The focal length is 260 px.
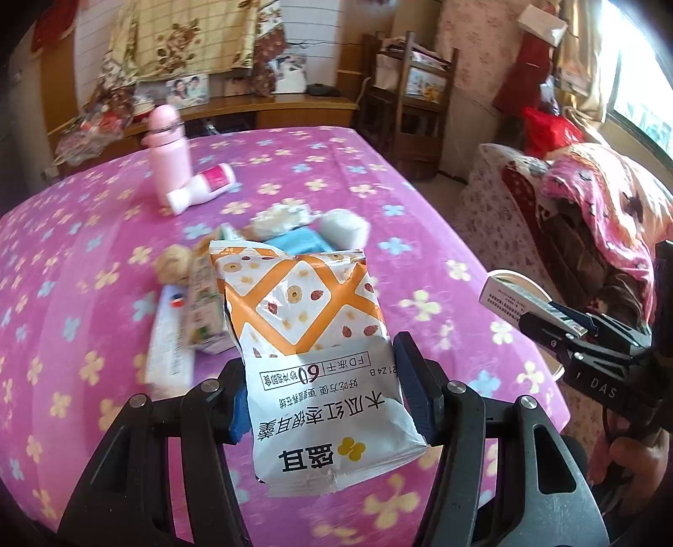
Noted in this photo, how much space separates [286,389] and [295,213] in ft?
0.804

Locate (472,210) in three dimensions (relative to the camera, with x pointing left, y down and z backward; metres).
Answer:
(-0.586, -0.268, -0.948)

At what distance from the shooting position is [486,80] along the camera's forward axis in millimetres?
1063

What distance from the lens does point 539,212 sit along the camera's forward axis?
2.002ft

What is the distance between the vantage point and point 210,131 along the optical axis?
45.49 inches

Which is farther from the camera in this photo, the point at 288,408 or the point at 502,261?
the point at 502,261

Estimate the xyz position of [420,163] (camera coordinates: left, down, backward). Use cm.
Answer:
(-53.9, -67.8, -141.7)

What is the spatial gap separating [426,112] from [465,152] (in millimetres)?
403

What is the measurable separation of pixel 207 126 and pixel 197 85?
290 millimetres

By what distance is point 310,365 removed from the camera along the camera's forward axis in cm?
10.7

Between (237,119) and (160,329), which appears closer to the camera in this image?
(160,329)

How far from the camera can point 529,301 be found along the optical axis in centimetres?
15.8

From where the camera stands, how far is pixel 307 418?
95mm

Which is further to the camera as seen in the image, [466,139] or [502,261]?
[466,139]

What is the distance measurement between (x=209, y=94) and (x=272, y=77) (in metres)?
0.413

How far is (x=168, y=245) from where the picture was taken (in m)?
0.306

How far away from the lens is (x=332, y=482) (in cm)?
8.1
